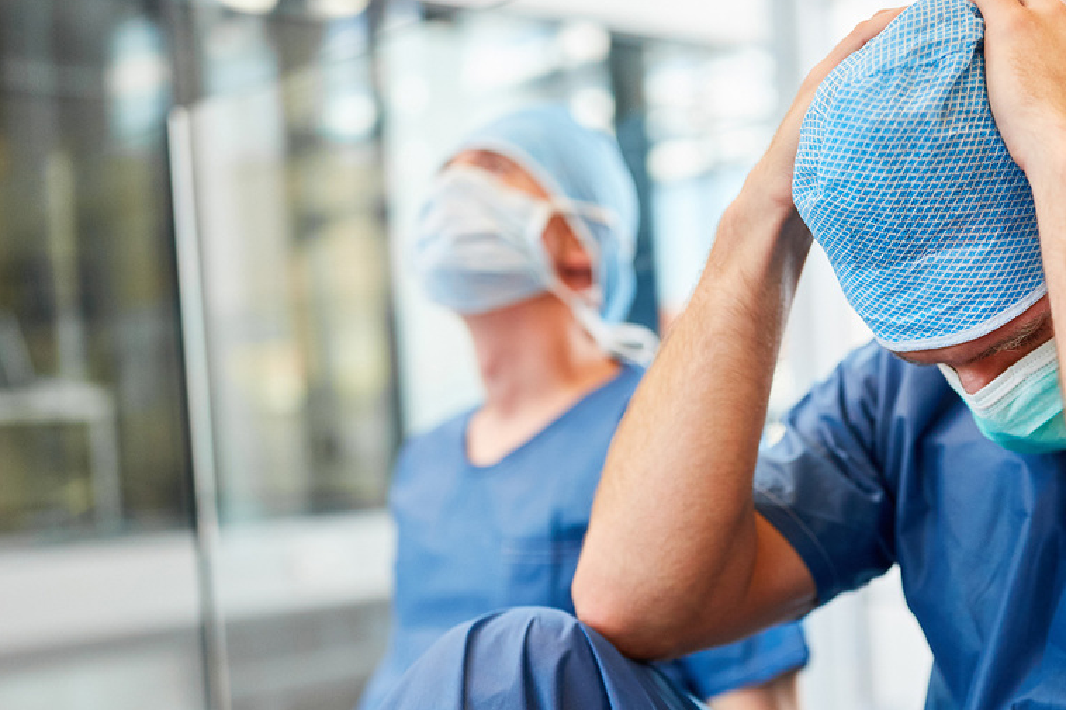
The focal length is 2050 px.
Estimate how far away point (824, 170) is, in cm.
138.7
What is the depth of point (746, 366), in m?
1.532
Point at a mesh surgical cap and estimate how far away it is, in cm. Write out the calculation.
Pixel: (920, 184)
Opposite edges: (893, 21), (948, 342)
Span in pixels = √((948 - 893)² + (342 - 21)²) = 326 px
Actual span ≈ 21.6 cm
Depth = focal length × actual span / span in pixels = 2050 × 21.6 / 326 = 135.8 cm
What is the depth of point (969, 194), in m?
1.352
